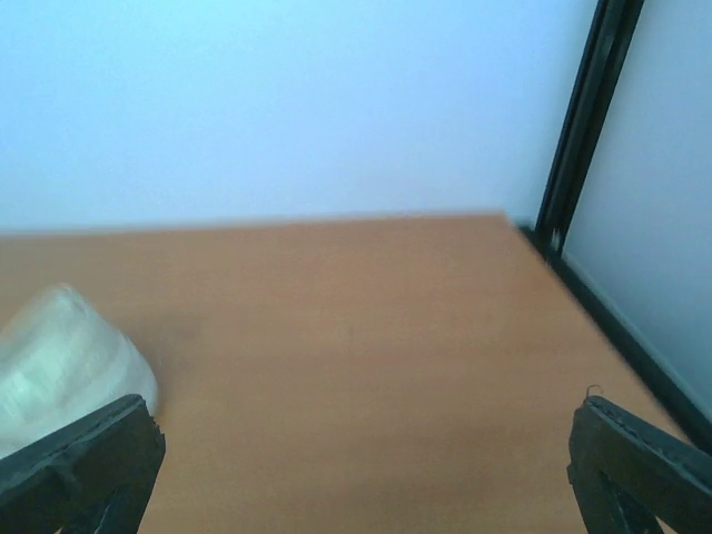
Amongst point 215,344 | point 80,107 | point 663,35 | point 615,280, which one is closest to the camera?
point 215,344

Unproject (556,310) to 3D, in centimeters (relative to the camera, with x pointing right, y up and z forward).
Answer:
(18.0, -4.0, 39.1)

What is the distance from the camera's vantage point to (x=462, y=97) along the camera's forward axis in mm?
470

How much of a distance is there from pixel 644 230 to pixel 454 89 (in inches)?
9.46

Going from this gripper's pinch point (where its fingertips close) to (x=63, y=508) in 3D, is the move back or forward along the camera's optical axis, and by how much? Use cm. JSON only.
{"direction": "back", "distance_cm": 3.0}

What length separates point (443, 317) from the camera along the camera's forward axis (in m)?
0.383

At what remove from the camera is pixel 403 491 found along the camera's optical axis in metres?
0.253

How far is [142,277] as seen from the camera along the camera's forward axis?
0.432m

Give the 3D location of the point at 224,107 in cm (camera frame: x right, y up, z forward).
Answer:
(-13.6, 16.3, 44.6)

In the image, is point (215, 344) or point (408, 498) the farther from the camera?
point (215, 344)

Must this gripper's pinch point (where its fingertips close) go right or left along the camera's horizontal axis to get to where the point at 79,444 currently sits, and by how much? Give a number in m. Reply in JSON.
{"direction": "left", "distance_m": 0.045}

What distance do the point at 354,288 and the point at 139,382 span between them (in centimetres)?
20.0

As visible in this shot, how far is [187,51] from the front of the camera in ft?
1.359

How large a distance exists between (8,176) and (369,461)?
0.479 meters

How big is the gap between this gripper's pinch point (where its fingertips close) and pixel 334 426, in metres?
0.208

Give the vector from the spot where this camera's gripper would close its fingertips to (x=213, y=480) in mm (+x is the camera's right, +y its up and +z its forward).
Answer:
(-87, -94, 162)

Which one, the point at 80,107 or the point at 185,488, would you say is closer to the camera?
the point at 185,488

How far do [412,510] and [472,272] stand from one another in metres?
0.253

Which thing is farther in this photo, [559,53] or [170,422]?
[559,53]

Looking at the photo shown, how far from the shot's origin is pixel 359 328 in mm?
370

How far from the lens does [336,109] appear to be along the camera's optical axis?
18.17 inches

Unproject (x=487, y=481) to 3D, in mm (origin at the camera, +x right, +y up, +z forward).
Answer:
(78, -128, 257)

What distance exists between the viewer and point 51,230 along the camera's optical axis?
50.1 centimetres

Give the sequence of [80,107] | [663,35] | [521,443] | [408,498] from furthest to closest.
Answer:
[80,107]
[663,35]
[521,443]
[408,498]

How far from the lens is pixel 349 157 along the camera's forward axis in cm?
49.2

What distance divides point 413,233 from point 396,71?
0.573ft

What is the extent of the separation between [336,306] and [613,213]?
0.324 m
